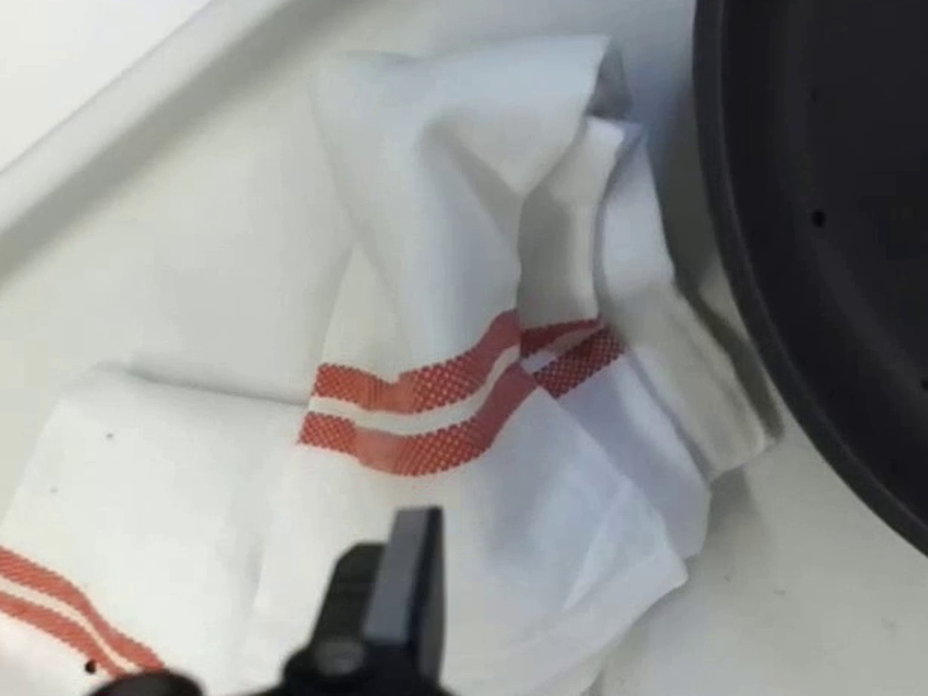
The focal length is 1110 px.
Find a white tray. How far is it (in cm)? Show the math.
Location: (105, 261)
Edges: (101, 92), (308, 376)
Apparent span = √((308 − 101)² + (376 − 92)²) = 351 px
Physical span ≈ 9.7 cm
Depth = focal length × physical span ÷ apparent span = 1110 × 9.7 ÷ 351 = 30.7 cm
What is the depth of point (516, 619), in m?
0.31
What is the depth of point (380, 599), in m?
0.13
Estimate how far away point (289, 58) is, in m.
0.32
